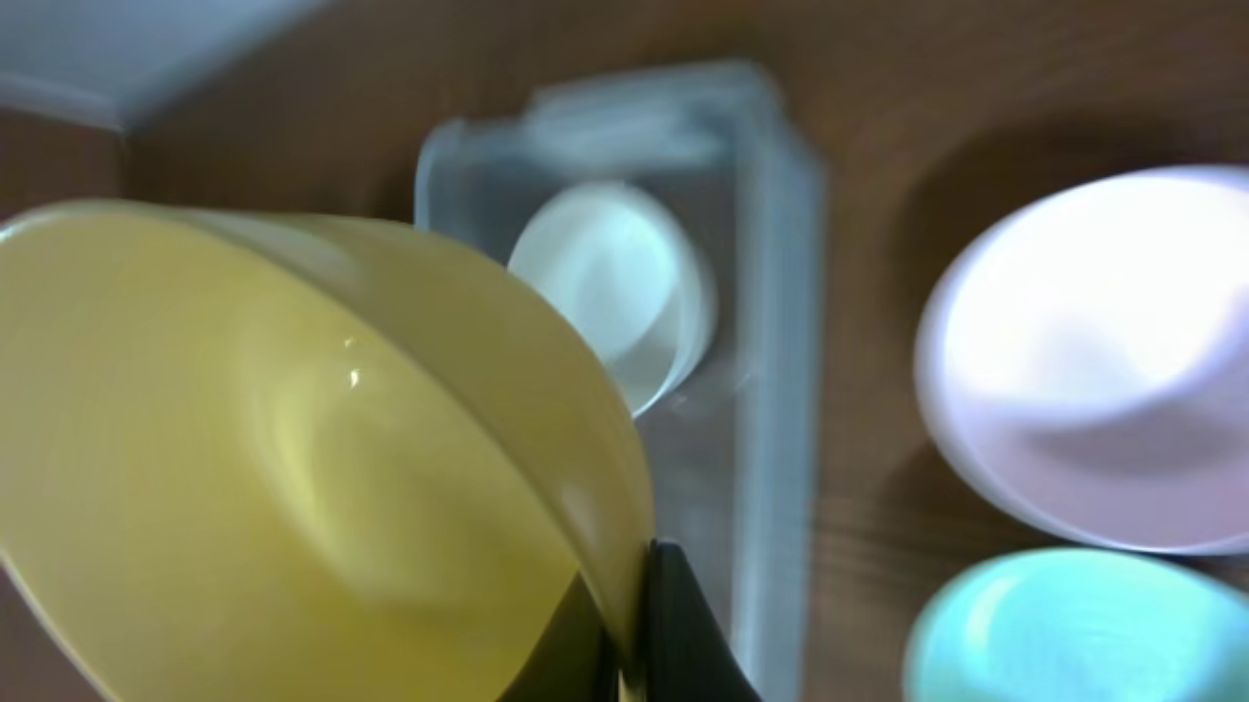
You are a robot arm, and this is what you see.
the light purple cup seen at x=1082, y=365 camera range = 24.7 cm
